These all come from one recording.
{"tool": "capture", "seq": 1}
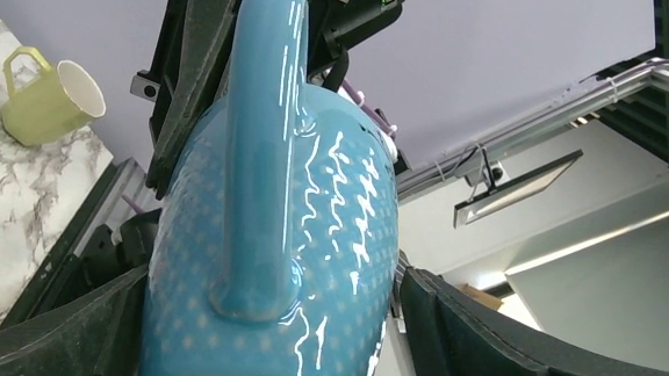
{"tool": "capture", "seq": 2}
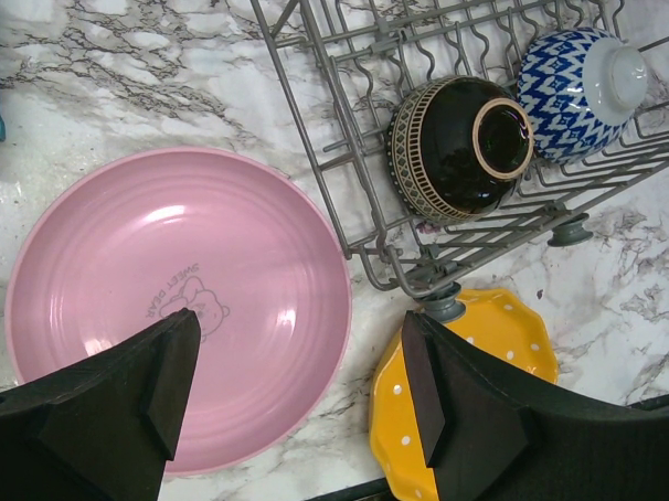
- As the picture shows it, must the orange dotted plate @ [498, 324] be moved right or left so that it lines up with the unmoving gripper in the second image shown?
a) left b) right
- a
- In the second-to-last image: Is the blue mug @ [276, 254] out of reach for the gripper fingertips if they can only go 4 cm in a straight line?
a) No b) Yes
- b
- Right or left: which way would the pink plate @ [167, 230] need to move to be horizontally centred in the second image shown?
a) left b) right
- b
